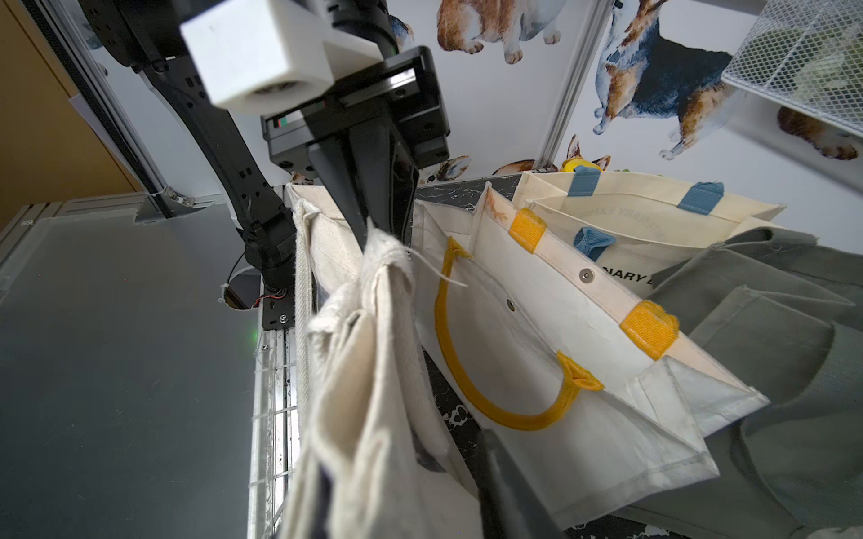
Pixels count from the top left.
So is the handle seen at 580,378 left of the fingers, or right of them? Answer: right
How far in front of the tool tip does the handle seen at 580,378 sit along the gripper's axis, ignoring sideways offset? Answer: 10.9 cm
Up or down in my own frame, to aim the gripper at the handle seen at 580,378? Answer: down
